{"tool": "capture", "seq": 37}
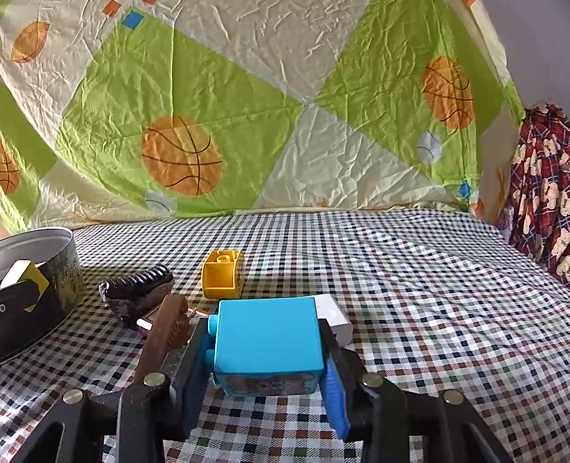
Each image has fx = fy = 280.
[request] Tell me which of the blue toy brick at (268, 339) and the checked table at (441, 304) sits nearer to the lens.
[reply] The blue toy brick.
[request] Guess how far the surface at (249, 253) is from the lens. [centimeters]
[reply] Around 37.5 cm.
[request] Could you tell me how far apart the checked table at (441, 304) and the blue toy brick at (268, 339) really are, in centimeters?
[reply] Around 22.2 cm.
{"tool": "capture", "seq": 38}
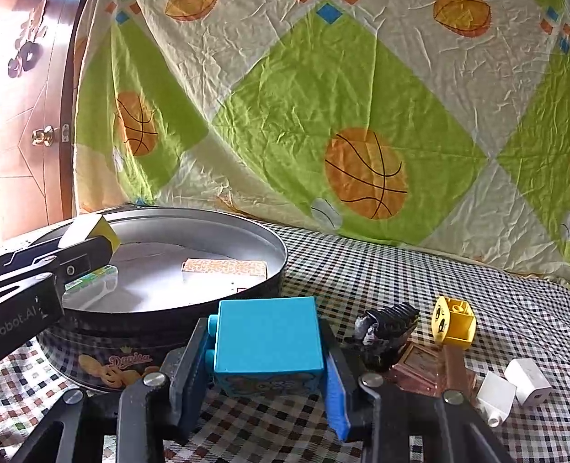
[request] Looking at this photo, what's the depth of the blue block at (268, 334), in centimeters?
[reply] Around 9.7 cm.
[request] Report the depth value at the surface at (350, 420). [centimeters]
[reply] Around 6.2 cm.
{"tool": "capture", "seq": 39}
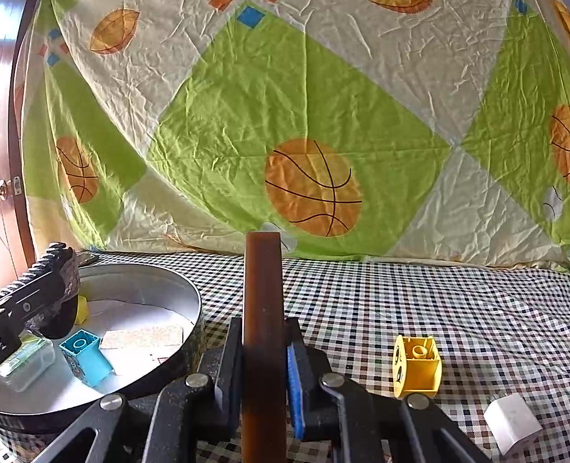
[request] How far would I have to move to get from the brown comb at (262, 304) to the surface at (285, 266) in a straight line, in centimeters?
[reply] Around 36.6 cm.
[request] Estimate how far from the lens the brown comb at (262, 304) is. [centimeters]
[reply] Around 10.6 cm.
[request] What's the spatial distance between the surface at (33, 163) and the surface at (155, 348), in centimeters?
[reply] Around 68.3 cm.
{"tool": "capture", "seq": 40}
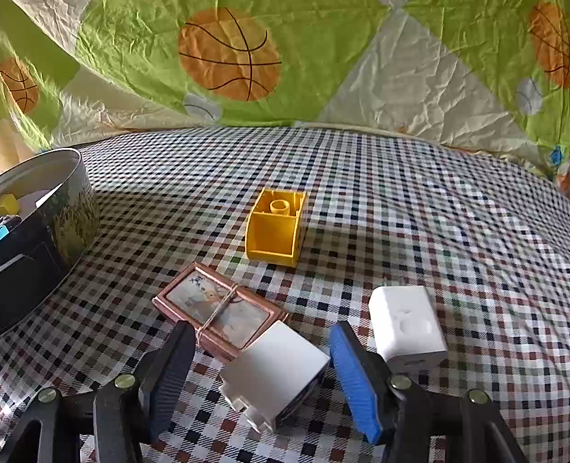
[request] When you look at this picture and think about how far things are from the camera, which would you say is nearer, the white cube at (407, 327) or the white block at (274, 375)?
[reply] The white block.
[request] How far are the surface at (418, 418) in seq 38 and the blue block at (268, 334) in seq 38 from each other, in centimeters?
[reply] Around 6.0 cm.
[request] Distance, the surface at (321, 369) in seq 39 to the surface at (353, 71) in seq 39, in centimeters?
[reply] Around 42.8 cm.
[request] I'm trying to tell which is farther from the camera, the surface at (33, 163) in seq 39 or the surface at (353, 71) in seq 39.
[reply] The surface at (33, 163) in seq 39.
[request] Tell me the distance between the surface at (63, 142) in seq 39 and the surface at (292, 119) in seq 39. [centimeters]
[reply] Around 52.1 cm.
